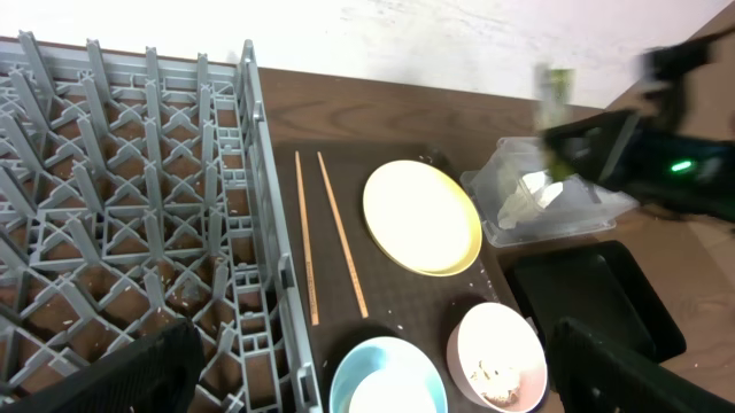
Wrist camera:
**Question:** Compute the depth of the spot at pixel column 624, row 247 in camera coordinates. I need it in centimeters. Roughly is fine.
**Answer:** About 64 cm

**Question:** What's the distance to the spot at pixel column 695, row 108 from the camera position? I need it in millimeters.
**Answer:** About 811 mm

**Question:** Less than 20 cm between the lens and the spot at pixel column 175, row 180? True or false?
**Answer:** False

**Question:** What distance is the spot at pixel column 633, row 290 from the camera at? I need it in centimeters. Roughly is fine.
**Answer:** About 62 cm

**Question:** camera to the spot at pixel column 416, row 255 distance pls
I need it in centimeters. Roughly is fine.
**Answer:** About 50 cm

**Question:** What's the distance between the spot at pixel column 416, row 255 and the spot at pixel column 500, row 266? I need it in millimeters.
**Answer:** About 129 mm

